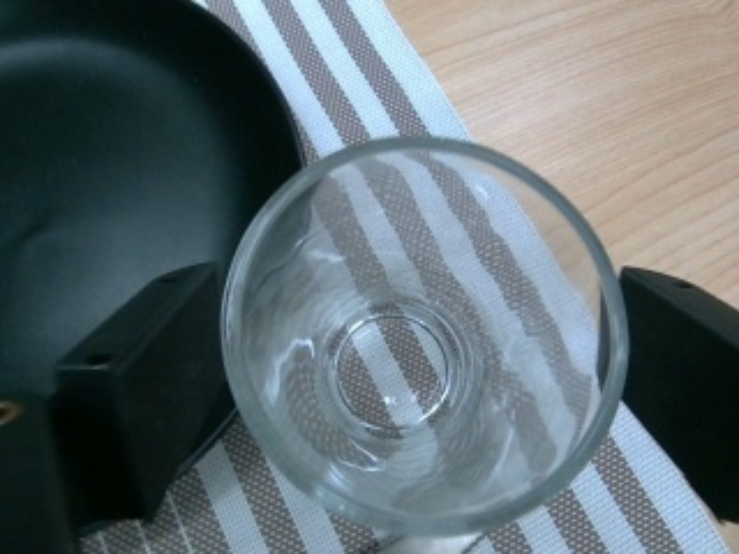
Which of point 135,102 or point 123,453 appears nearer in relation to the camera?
point 123,453

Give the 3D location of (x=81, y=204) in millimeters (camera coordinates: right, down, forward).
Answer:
(-110, -28, 190)

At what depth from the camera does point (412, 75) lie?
0.708 ft

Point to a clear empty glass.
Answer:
(423, 335)

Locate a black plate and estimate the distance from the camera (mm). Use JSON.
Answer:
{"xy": [28, 174], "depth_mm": 192}

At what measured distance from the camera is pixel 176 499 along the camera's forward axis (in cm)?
17.1

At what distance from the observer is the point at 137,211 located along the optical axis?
19.0cm

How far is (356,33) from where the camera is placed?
22.1 cm

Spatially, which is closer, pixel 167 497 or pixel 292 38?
pixel 167 497

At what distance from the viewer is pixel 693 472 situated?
8.0 centimetres

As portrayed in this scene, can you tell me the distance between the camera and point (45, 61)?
201 millimetres

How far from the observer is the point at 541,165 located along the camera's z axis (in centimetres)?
20.6

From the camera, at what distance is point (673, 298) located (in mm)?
83

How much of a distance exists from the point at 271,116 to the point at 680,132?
170 millimetres

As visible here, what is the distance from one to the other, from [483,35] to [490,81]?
24 mm

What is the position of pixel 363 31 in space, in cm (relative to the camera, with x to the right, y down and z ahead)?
(-0.3, -10.9, 22.1)

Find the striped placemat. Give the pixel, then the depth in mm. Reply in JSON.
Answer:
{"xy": [366, 70], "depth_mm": 216}

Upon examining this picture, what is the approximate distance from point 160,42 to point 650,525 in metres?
0.256

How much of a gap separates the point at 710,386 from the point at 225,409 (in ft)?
0.420

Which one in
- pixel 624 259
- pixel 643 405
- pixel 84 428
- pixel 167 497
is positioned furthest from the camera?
pixel 624 259
